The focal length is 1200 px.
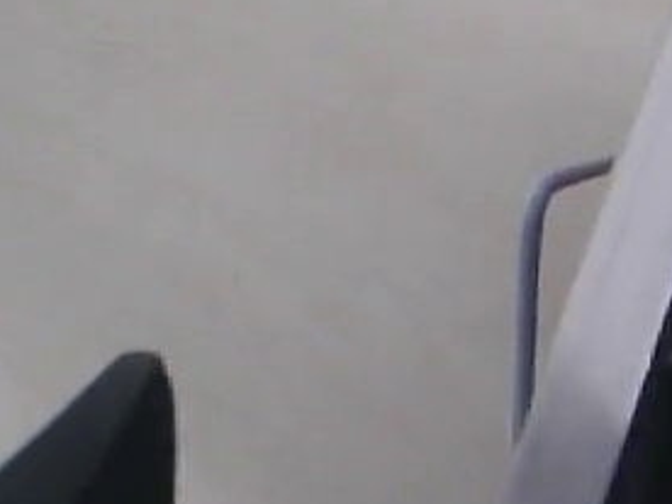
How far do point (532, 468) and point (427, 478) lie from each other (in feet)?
0.74

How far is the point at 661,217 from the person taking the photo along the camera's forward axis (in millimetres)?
133

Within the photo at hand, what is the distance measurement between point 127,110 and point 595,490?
329 millimetres

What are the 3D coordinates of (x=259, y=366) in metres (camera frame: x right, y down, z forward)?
(-0.023, 0.035, 0.380)

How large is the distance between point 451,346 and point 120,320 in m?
0.11

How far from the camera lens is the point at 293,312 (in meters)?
0.38

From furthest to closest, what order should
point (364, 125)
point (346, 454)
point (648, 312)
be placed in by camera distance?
point (364, 125) > point (346, 454) > point (648, 312)

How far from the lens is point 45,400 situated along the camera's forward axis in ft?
1.31

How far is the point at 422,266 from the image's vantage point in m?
0.38

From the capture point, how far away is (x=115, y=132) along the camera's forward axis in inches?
16.85

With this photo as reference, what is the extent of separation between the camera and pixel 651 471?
116mm

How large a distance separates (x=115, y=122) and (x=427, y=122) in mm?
114

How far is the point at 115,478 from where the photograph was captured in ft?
0.32

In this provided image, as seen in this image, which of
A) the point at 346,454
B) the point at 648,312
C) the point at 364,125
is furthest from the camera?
the point at 364,125

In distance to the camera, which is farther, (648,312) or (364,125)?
(364,125)

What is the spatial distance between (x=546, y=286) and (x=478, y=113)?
0.06 m

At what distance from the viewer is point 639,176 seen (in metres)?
0.14

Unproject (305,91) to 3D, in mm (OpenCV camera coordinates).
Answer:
(-11, -55, 411)

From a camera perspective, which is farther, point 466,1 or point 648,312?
point 466,1

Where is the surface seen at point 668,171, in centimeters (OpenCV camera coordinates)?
(3.8, -0.9, 13.5)

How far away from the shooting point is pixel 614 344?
13.0 centimetres

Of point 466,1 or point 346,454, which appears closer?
point 346,454

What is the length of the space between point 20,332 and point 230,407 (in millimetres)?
81
